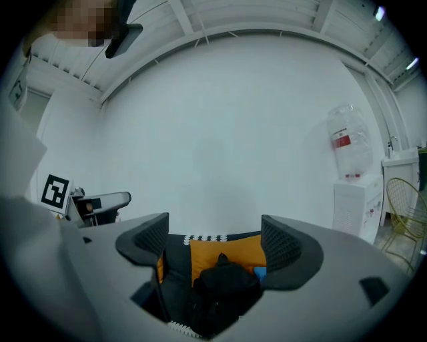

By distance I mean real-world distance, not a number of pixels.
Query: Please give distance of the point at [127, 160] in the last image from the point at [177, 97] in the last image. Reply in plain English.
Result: Looks like 79.2 cm.
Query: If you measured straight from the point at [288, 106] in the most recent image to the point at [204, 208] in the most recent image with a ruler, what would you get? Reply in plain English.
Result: Roughly 92.9 cm.
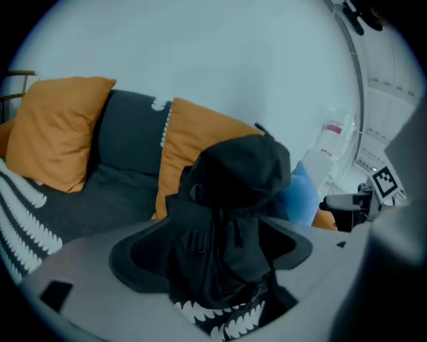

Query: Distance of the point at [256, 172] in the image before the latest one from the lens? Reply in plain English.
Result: About 59.0 cm from the camera.
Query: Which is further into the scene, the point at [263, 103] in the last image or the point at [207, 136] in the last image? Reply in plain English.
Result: The point at [263, 103] in the last image sits farther back.
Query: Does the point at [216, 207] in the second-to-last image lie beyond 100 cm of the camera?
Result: no
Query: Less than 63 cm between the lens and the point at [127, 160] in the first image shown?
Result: no
